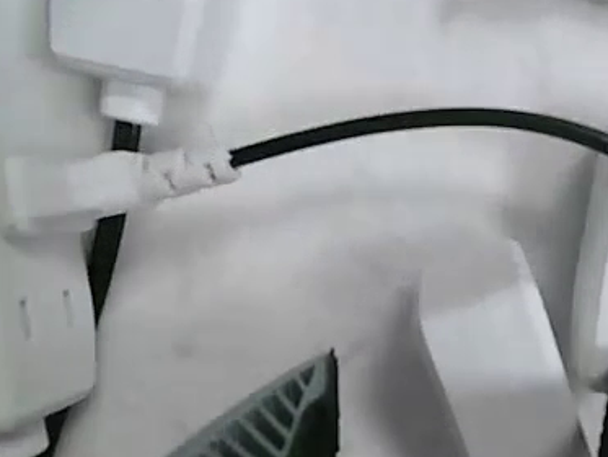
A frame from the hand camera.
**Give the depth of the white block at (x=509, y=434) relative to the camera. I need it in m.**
Roughly 0.11 m.

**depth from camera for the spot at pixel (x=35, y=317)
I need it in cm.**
13 cm from the camera.

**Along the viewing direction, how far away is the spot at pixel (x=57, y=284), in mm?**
That's 141 mm.

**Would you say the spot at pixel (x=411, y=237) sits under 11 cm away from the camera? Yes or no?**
No

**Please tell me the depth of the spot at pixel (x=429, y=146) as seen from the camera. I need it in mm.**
Depth: 142 mm.

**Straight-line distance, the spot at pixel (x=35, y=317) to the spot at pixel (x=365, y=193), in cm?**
6 cm

